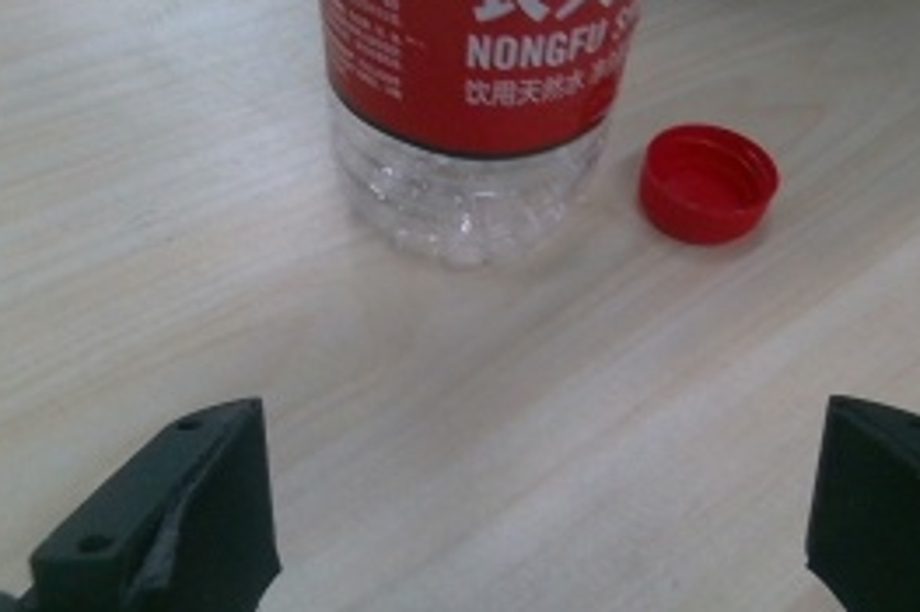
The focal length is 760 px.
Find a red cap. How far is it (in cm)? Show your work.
Location: (708, 180)
Endpoints: (645, 165), (765, 205)
Span in the image = √((765 − 645)² + (205 − 165)²) = 126 px
Real span ≈ 3.1 cm
Depth = focal length × real span / span in the image = 760 × 3.1 / 126 = 18.7 cm
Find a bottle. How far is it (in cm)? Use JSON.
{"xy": [470, 57], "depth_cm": 13.0}
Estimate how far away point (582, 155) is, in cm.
15.8
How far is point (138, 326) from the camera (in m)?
0.16
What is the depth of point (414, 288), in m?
0.17
